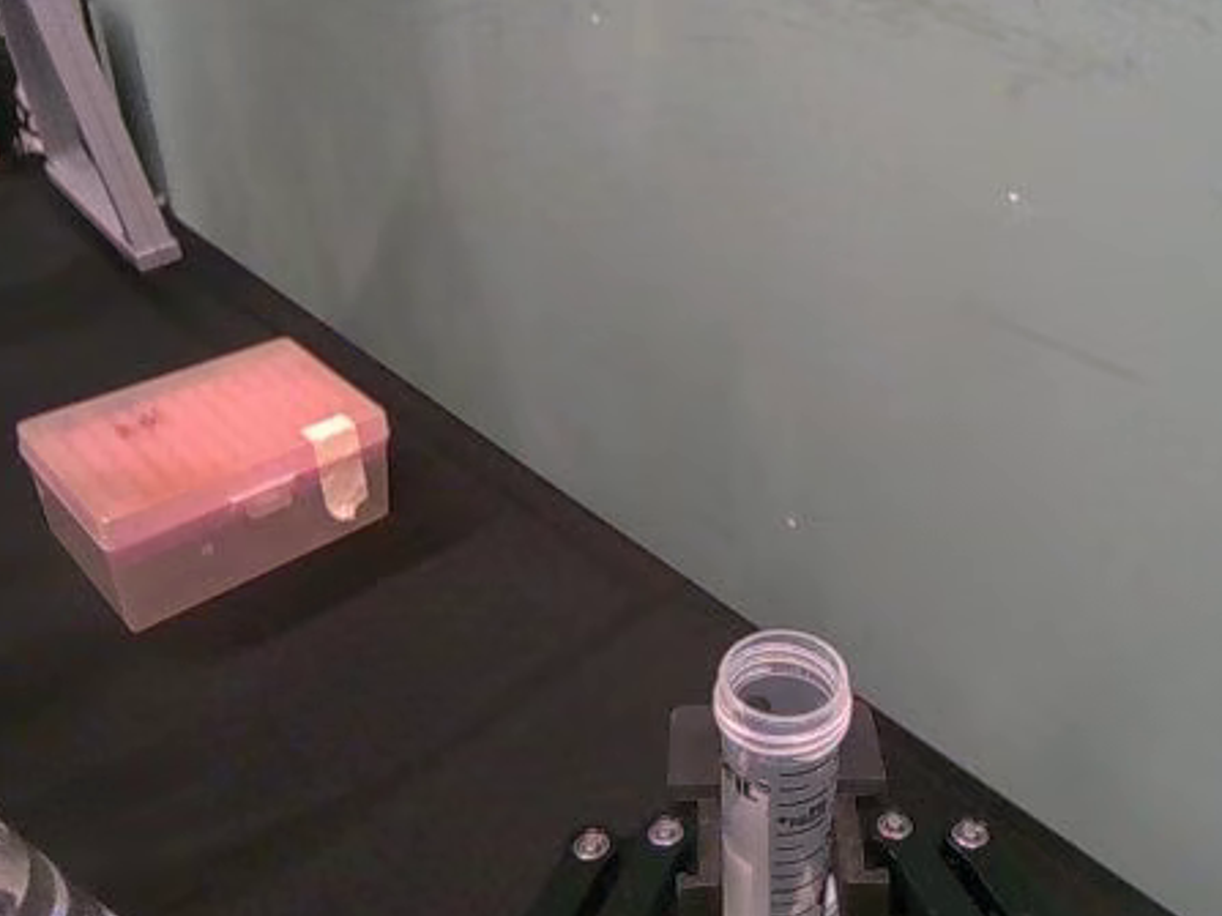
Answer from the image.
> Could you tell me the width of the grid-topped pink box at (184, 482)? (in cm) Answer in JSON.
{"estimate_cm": 9.0}
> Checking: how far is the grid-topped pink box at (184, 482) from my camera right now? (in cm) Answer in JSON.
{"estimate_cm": 39.4}
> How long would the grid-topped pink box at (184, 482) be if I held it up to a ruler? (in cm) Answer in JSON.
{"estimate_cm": 12.8}
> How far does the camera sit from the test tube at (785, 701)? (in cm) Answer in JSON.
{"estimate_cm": 14.6}
